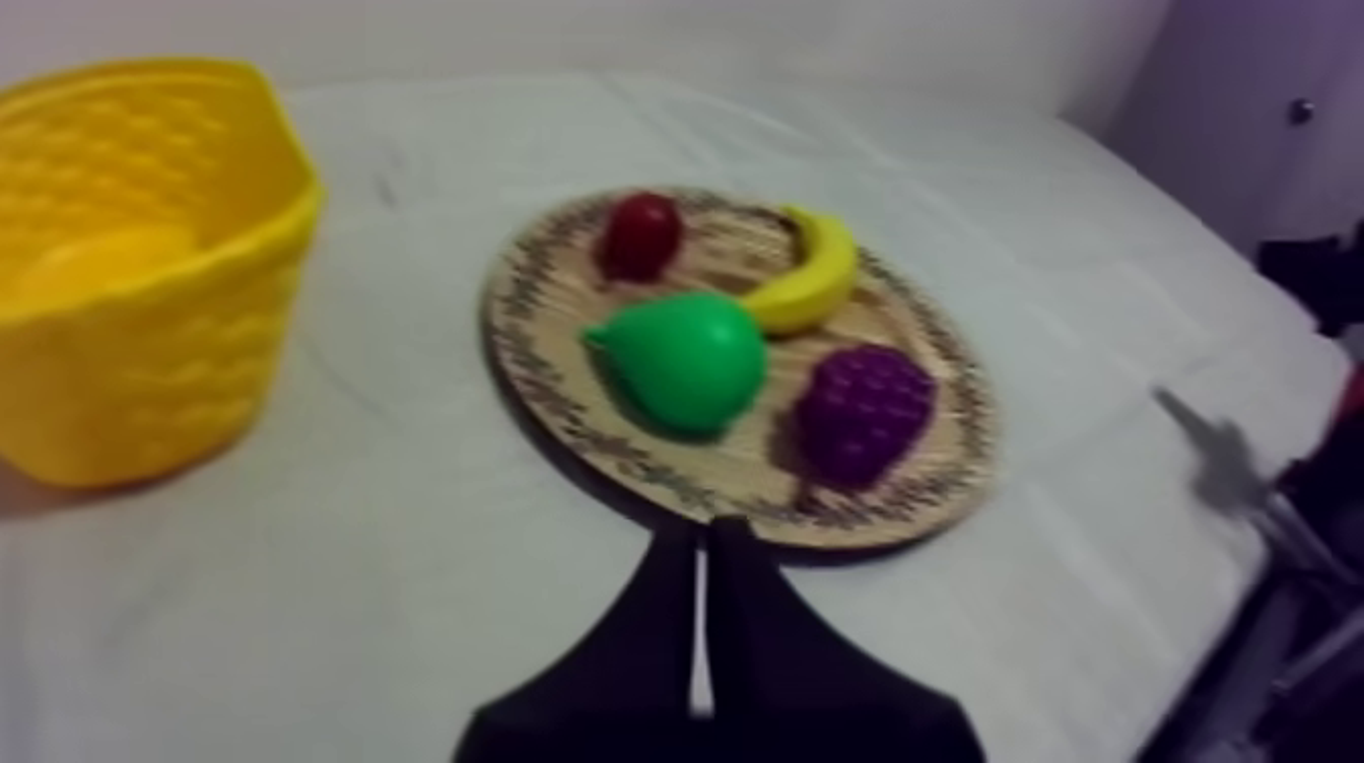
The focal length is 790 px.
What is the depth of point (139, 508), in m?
0.275
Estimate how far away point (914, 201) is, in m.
0.722
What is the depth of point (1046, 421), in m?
0.509
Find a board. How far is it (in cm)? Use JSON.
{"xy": [534, 366], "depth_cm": 39.7}
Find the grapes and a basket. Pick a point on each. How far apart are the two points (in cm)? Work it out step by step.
Grapes: at (861, 414), depth ≈ 37.6 cm
Basket: at (128, 285), depth ≈ 21.4 cm
Offset in the image plane ≈ 27.7 cm
Depth offset = 37.6 − 21.4 = 16.2 cm
Distance = √(offset in the image plane² + depth offset²) = √(27.7² + 16.2²) = 32.1 cm
